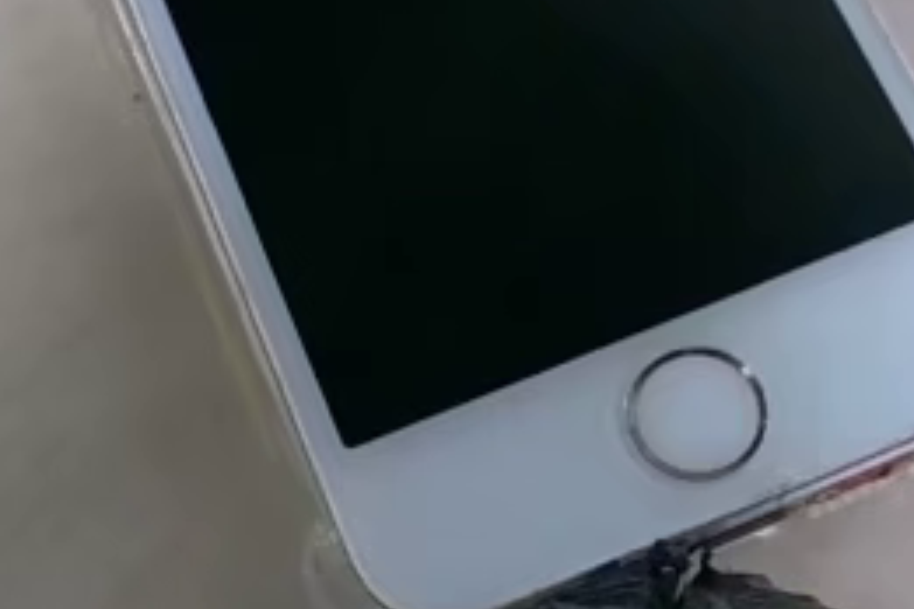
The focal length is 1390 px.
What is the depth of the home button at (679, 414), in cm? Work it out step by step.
True size: about 1.0 cm
Edges: (628, 414), (765, 414)
Size in the image = 765 - 628 = 137 px
Depth = focal length * true size / size in the image = 1390 * 1.0 / 137 = 10.1 cm
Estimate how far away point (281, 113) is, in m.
0.11
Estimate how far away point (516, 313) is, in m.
0.10
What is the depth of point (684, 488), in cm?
10.2
